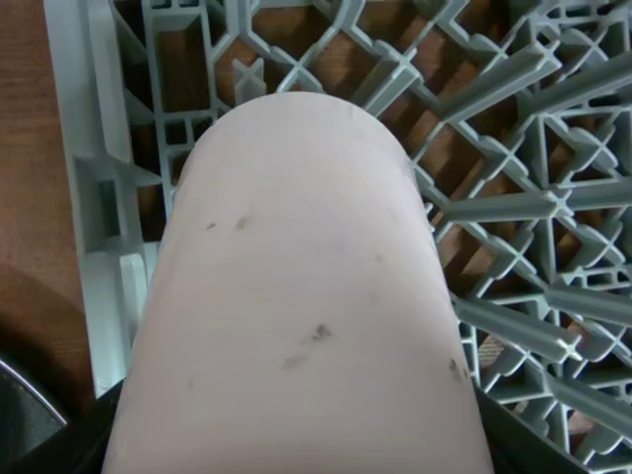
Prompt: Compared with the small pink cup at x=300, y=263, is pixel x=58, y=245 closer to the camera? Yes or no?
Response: no

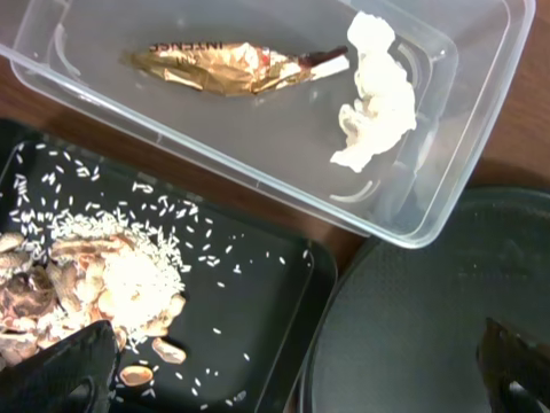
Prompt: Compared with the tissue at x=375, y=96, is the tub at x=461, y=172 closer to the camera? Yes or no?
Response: yes

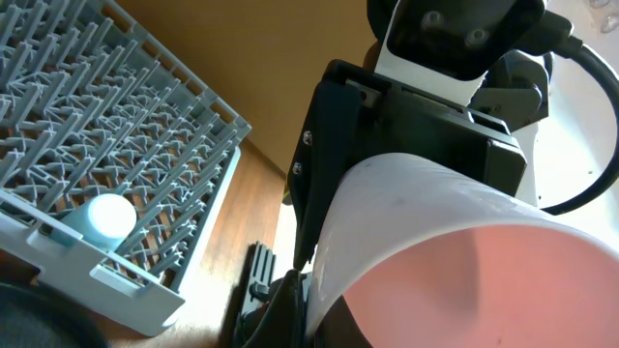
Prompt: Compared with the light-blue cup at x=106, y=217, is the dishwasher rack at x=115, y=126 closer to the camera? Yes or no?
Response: no

